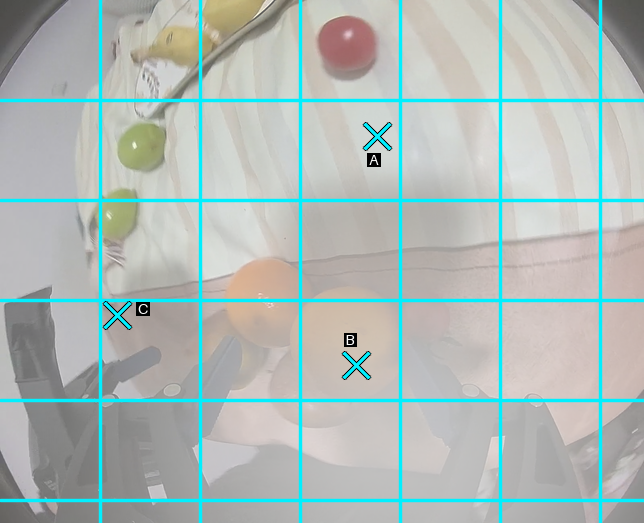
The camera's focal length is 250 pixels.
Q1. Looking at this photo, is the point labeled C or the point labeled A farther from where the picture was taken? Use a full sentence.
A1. Of the pair the point labeled C and the point labeled A, the one farther out is the point labeled C.

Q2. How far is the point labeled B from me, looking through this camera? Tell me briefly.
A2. The depth of the point labeled B is 10.3 cm.

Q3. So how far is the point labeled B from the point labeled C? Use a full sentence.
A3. The point labeled B and the point labeled C sit about 33.7 cm from each other.

